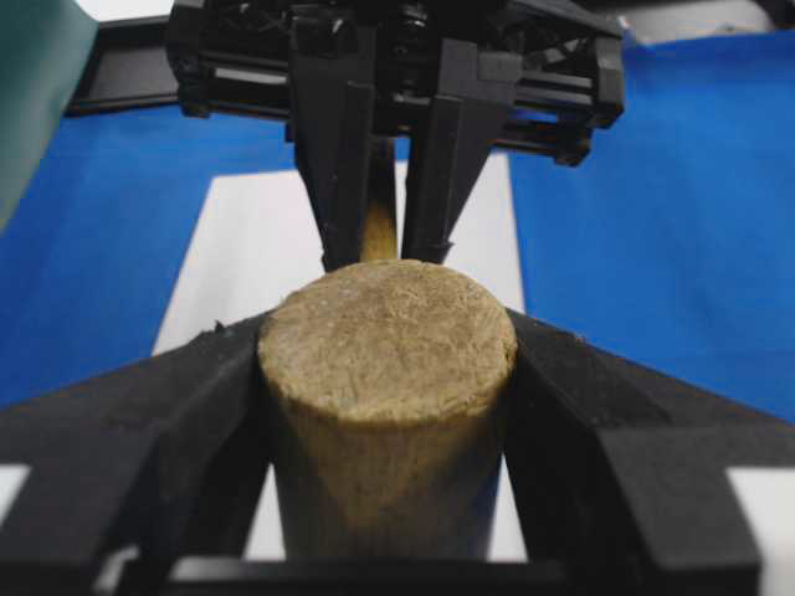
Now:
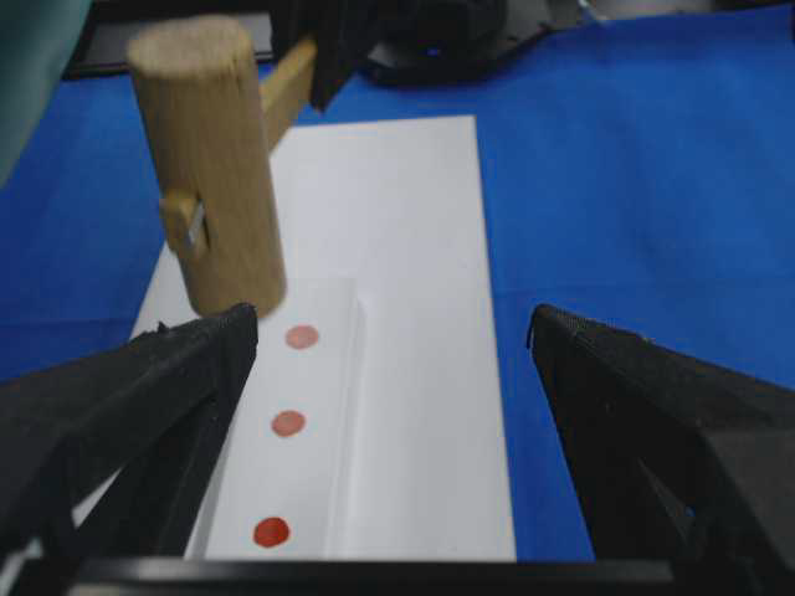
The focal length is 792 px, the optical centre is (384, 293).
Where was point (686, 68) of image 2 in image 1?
[741, 98]
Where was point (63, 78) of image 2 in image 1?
[66, 115]
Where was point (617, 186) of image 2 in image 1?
[674, 237]
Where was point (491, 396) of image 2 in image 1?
hidden
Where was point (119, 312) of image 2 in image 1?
hidden
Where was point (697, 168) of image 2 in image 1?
[763, 214]
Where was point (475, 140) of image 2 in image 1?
[512, 184]
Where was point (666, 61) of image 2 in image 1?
[718, 90]
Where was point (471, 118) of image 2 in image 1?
[507, 157]
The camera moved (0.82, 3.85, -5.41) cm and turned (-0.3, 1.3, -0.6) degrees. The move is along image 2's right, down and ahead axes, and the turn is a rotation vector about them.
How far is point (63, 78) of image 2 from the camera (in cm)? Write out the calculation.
Same point in image 1: (66, 115)
Lens distortion: small
With the camera's turn undone = (66, 115) rotated by (0.3, -1.3, 0.6) degrees = (46, 105)
Parallax in y = 105 - 78 = 27 px
Pixels from centre = 105 - 293 = -188 px
Depth = (focal length * move down - pixels from centre * move ahead) / parallax = (792 * 3.85 - (-188) * (-5.41)) / 27 = (3049.2 - 1017.08) / 27 = 2032.12 / 27 = 75.3 cm
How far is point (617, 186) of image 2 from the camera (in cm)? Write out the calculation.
Same point in image 1: (674, 237)
Lens distortion: small
With the camera's turn undone = (674, 237) rotated by (0.3, -1.3, 0.6) degrees = (654, 236)
Parallax in y = 236 - 186 = 50 px
Pixels from centre = 236 - 293 = -57 px
Depth = (focal length * move down - pixels from centre * move ahead) / parallax = (792 * 3.85 - (-57) * (-5.41)) / 50 = (3049.2 - 308.37) / 50 = 2740.83 / 50 = 54.8 cm
